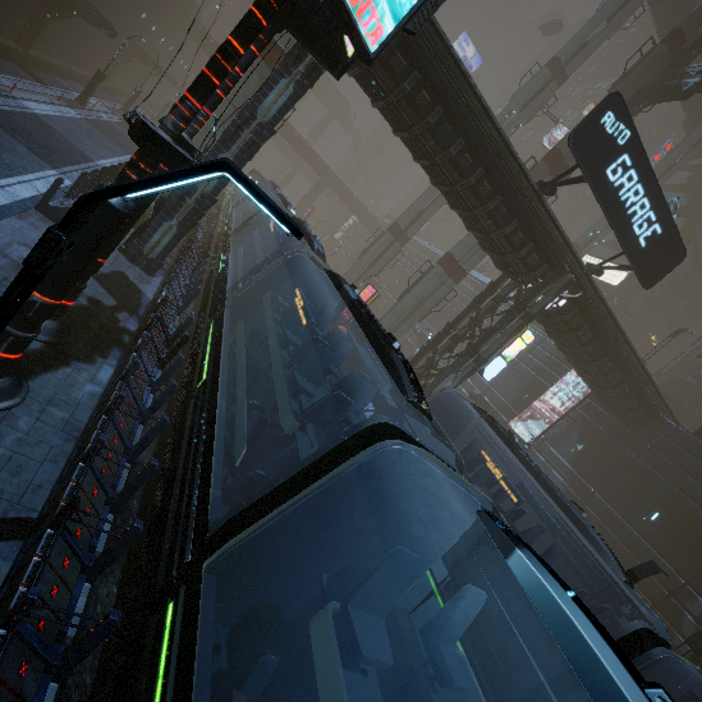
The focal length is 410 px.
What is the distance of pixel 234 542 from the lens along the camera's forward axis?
456 centimetres

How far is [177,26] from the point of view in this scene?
5024 centimetres

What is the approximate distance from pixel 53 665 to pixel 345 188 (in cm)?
7328

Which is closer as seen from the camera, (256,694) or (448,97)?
(256,694)

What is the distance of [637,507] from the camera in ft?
75.8

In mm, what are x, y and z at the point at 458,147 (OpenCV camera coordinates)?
(3829, -7239, 14711)

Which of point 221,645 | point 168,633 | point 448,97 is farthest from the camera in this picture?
point 448,97

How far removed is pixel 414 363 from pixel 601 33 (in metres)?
33.2

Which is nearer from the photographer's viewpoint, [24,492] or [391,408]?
[24,492]

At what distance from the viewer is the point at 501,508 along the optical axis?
1172cm

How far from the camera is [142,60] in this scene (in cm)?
4077

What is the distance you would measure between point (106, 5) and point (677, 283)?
60615mm

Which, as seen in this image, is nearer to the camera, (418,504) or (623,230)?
(418,504)

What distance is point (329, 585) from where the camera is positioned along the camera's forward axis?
4193 mm

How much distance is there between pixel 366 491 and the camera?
4.59 metres

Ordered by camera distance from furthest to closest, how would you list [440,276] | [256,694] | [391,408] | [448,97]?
[440,276] > [391,408] > [448,97] > [256,694]

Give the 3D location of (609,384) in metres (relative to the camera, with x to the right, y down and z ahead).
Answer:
(14.33, 1.86, 22.80)

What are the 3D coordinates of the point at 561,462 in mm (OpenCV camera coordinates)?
(14040, 7427, 27261)

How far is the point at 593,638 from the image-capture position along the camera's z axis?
2.85 metres

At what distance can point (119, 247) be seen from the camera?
14175 millimetres

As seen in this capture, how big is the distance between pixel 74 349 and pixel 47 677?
20.9ft

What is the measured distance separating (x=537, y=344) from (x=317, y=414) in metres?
32.7

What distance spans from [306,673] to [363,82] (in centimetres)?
1664
